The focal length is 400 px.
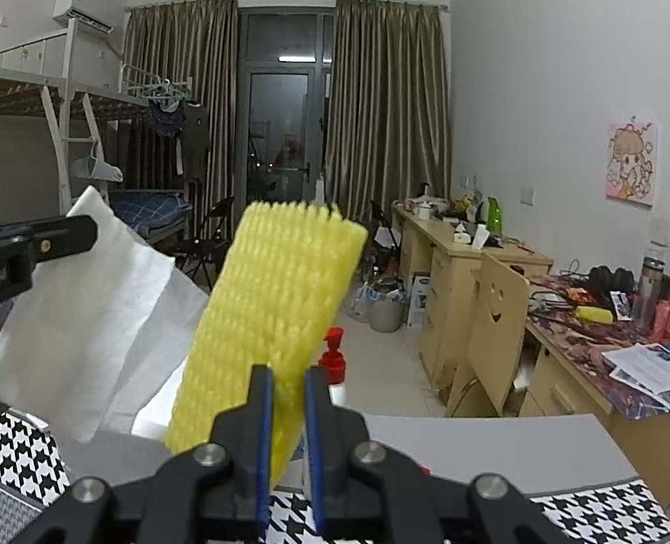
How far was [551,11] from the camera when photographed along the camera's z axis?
5.163 ft

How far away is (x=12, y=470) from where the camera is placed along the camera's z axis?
31.4 cm

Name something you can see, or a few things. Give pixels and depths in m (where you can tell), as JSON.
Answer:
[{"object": "smiley chair", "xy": [498, 326], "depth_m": 1.161}, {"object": "yellow foam net sleeve", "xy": [280, 300]}, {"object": "grey table", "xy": [482, 443], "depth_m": 0.501}, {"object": "cluttered desk", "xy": [644, 365]}, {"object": "black-and-white houndstooth cloth", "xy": [611, 520]}]

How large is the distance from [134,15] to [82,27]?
2.722 feet

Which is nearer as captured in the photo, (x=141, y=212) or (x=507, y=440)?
(x=507, y=440)

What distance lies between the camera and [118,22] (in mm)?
3120

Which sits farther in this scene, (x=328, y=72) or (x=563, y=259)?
(x=328, y=72)

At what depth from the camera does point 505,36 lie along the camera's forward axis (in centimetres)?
220.1

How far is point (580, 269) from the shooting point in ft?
5.095

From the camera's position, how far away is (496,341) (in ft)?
3.803

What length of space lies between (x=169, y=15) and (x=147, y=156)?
156.4cm

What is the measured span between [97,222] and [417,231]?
260.9 cm

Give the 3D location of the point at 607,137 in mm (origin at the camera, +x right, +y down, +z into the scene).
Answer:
(1160, -549, 1309)

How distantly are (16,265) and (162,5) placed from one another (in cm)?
450.9

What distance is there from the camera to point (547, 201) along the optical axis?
1.869 metres

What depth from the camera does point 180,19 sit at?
325.2 centimetres

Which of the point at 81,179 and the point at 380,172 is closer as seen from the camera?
the point at 81,179

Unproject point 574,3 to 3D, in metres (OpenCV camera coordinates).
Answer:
(1.217, -1.280, 1.339)
